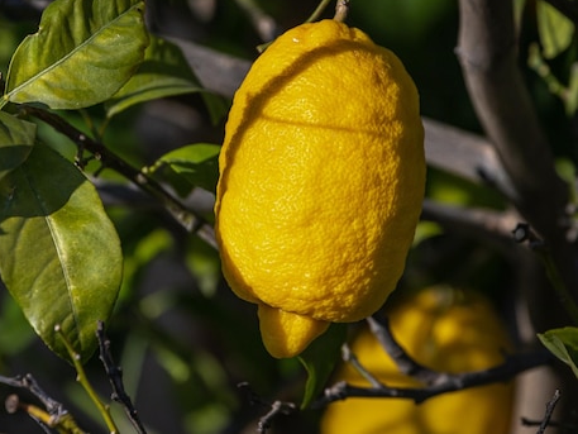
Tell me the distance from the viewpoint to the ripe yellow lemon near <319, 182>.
50.3 cm
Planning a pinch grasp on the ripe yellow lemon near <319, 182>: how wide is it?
6.4 cm
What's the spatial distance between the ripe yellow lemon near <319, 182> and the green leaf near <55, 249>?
8.5 cm
